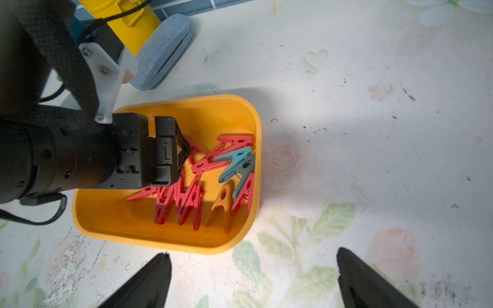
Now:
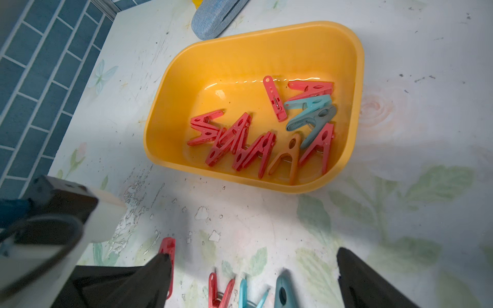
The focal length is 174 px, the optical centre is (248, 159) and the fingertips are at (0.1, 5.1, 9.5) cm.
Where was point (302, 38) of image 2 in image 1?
[218, 105]
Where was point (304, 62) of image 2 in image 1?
[227, 120]
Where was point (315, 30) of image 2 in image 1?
[226, 101]
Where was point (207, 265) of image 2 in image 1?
out of view
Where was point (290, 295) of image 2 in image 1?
out of view
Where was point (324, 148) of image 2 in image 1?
[249, 196]
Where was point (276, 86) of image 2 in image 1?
[209, 139]
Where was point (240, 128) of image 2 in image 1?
[177, 182]
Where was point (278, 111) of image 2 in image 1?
[210, 165]
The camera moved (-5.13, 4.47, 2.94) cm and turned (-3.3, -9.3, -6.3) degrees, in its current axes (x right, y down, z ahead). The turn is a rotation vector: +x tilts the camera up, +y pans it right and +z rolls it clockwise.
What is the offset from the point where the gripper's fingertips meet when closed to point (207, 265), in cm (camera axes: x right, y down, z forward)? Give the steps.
Same point in image 1: out of view, so can't triangulate
Depth by eye ~ 22.2 cm
Right of the camera ~ -5.2 cm
Down from the camera ~ 12.6 cm
Offset = (right, down, depth) - fingertips = (-5.2, 12.6, 22.2) - (0.1, 5.1, 9.5) = (-5.3, 7.5, 12.7) cm
Would the fingertips close on that exact spot? no
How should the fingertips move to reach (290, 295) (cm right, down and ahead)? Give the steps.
Same point in image 1: out of view, so can't triangulate
Depth by eye ~ 17.0 cm
Right of the camera ~ 4.1 cm
Down from the camera ~ 12.4 cm
Offset = (right, down, depth) - fingertips = (4.1, 12.4, 17.0) - (0.1, 5.1, 9.5) = (4.0, 7.3, 7.5) cm
Would the fingertips close on that exact spot? no
